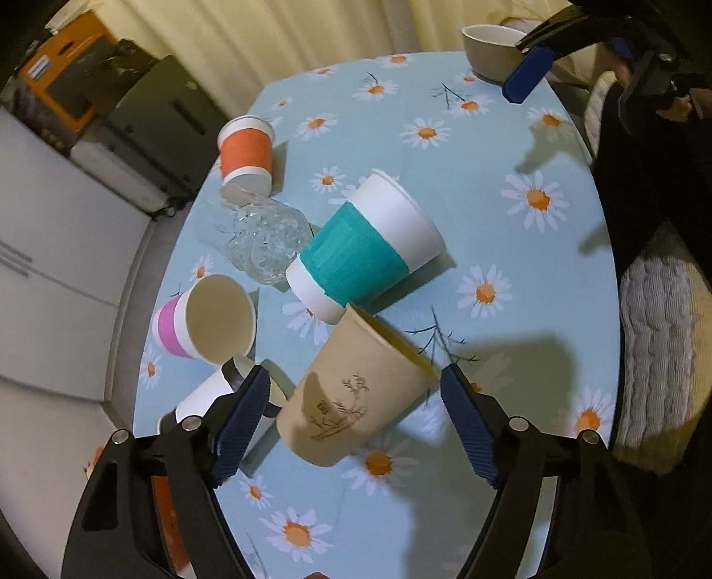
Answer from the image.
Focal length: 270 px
If I'm looking through this camera, how far away is the point at [135, 184]? No need to be exact.
=> About 90 centimeters from the camera.
If I'm looking through this camera, how far away is the teal cup seen at [363, 250]? No need to be exact.
=> About 16 centimeters from the camera.
If I'm looking through this camera, how far away is the point at [480, 377]? No need to be exact.
=> About 17 centimeters from the camera.
If I'm looking through this camera, how far away is the point at [476, 84]? No need to be exact.
=> About 25 centimeters from the camera.
If I'm looking through this camera, how far away is the point at [570, 270]? No need to be exact.
=> About 17 centimeters from the camera.
If I'm looking through this camera, how far away is the point at [253, 407]? No need to be exact.
=> About 9 centimeters from the camera.
